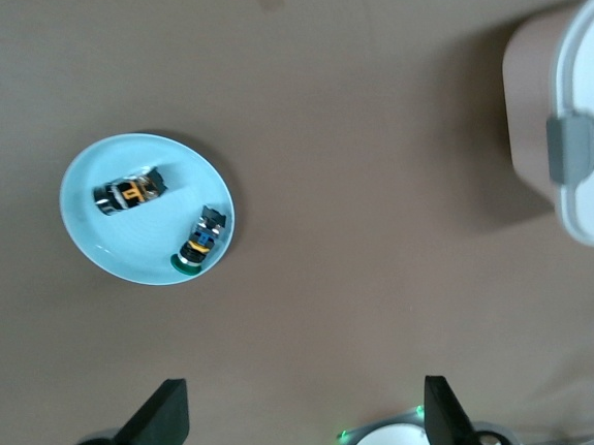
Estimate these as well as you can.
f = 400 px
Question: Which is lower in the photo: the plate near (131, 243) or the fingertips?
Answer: the fingertips

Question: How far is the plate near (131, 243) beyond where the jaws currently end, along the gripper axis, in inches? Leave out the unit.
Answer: 12.6

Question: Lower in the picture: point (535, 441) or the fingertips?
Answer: point (535, 441)

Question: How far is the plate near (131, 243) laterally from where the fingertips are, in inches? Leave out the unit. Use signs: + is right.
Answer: -9.3

